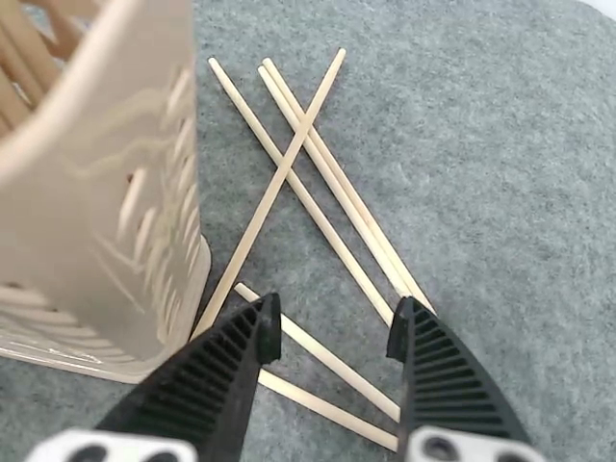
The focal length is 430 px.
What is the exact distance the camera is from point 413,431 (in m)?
0.079

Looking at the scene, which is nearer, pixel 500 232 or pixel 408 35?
pixel 500 232

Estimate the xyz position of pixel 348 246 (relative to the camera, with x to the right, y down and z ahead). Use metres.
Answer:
(0.017, 0.008, 0.227)

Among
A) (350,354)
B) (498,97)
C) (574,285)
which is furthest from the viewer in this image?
(498,97)

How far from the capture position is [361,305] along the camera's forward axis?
0.703 ft

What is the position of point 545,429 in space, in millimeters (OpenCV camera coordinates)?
(108, 93, 205)

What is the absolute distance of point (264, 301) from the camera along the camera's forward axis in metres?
0.127

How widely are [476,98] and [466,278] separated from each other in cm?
13.4

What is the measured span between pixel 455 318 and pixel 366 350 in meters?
0.051

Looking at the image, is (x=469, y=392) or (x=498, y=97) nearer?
(x=469, y=392)

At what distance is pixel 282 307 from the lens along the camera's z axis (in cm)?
20.6

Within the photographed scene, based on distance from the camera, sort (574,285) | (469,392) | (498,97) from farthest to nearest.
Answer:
(498,97) > (574,285) > (469,392)

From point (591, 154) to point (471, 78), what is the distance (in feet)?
0.309

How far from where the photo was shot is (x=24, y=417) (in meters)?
0.175

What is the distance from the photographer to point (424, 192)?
254mm

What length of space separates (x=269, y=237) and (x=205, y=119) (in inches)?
3.23

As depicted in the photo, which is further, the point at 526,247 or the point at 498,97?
the point at 498,97

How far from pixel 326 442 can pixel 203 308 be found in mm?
79

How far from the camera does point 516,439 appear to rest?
7.7 centimetres

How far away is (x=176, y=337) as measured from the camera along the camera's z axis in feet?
0.599

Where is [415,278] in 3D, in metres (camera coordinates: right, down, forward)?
(0.052, 0.025, 0.227)

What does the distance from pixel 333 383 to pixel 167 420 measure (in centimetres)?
12.4

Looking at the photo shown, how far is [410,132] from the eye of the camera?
27.3cm
